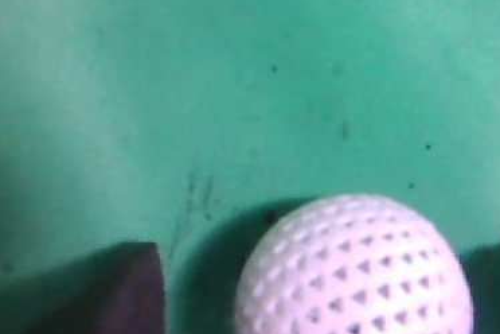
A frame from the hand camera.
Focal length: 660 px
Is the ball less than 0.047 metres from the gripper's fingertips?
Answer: Yep
